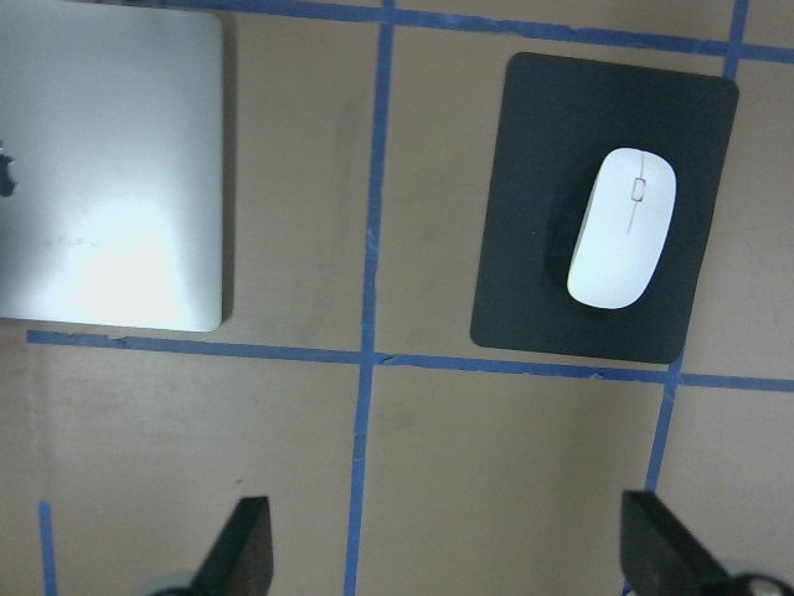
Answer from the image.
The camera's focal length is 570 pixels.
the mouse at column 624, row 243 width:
6.1 cm.
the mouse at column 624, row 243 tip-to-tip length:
11.3 cm.
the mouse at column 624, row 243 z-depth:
39.7 cm.
